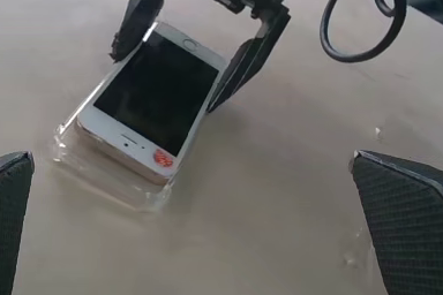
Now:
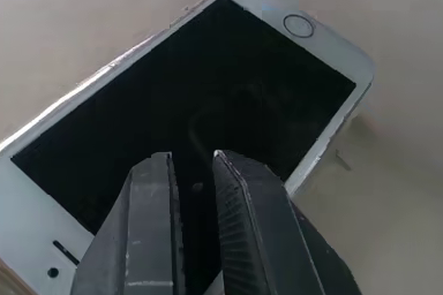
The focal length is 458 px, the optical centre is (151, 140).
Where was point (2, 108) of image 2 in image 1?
[27, 59]
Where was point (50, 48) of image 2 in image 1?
[56, 45]
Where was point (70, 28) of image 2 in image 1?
[69, 40]
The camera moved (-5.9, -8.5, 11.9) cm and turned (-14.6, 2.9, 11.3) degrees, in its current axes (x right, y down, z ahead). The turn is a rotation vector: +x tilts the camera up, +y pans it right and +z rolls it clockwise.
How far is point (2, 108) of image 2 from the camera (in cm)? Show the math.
Match in image 1: (27, 59)
Lens distortion: small
Corrected for the turn = (27, 59) rotated by (14.6, -2.9, -11.3) degrees = (-36, -40)
Parallax in y = -40 - 108 = -148 px
Pixels from centre = -40 - 140 = -180 px
Depth = (focal length * move down - pixels from centre * move ahead) / parallax = (458 * (-8.5) - (-180) * 11.9) / (-148) = (-3893 - (-2142)) / (-148) = -1751 / (-148) = 11.8 cm
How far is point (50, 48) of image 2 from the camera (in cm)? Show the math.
Match in image 1: (56, 45)
Lens distortion: small
Corrected for the turn = (56, 45) rotated by (14.6, -2.9, -11.3) degrees = (-9, -62)
Parallax in y = -62 - 48 = -110 px
Pixels from centre = -62 - 140 = -202 px
Depth = (focal length * move down - pixels from centre * move ahead) / parallax = (458 * (-8.5) - (-202) * 11.9) / (-110) = (-3893 - (-2403.8)) / (-110) = -1489.2 / (-110) = 13.5 cm
